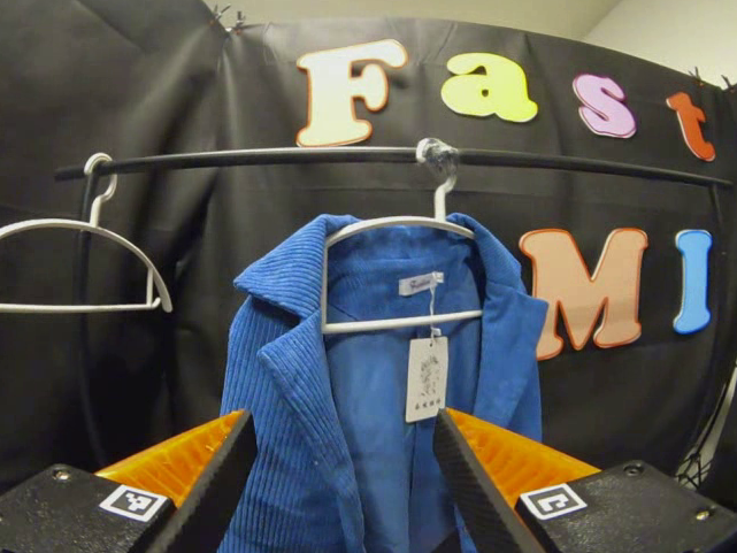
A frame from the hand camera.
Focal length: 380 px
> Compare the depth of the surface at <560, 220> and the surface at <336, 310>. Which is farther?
the surface at <560, 220>
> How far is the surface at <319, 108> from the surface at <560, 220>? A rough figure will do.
598mm
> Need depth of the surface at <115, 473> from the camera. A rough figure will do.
76mm
